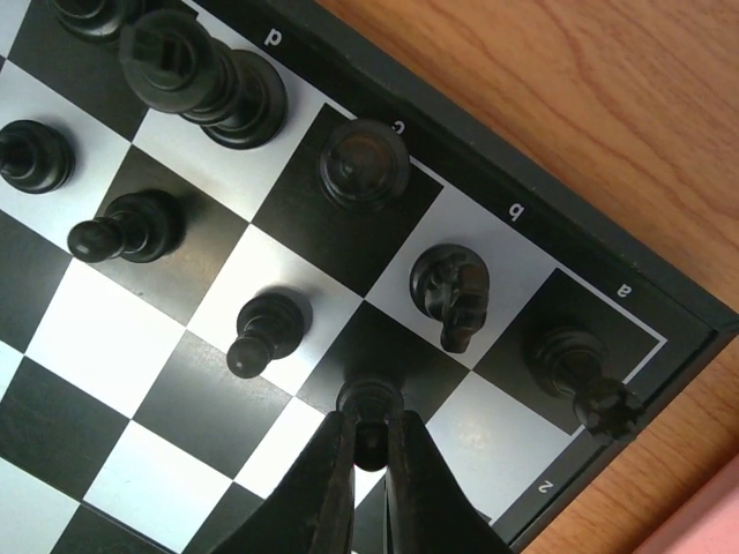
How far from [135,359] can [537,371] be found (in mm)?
98

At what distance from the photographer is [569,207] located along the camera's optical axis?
0.099 metres

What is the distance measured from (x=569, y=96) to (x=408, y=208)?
50mm

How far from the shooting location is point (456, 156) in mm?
97

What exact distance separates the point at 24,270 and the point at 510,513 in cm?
13.8

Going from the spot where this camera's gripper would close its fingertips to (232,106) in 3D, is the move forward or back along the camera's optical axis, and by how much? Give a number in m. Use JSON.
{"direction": "back", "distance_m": 0.023}

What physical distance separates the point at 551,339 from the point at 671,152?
5.6 centimetres

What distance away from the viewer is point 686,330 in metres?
0.104

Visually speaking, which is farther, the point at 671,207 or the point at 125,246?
the point at 671,207

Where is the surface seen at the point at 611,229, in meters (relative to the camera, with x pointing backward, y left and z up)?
(-0.100, -0.054, 0.011)

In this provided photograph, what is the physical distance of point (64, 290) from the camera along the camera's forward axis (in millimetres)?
110

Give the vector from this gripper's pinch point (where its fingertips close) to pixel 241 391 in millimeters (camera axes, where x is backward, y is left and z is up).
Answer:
(-19, 33, 5)

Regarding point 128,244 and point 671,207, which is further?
point 671,207

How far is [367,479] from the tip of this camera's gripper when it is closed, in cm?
3.1

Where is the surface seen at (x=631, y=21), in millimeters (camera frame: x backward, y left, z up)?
(-104, -60, 59)

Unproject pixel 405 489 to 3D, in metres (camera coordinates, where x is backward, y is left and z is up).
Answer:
(-0.064, -0.005, -0.030)

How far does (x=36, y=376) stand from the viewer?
116mm

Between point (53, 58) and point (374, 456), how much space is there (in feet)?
0.352

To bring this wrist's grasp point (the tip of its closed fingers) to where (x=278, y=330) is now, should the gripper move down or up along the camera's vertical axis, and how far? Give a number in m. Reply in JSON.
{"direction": "up", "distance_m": 0.022}

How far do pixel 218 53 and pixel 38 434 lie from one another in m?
0.116

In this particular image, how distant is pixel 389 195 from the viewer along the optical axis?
3.57 inches

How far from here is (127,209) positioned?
96mm

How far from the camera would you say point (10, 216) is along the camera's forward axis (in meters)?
0.106

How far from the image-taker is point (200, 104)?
0.062 m

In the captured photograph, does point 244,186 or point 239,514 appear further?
point 239,514
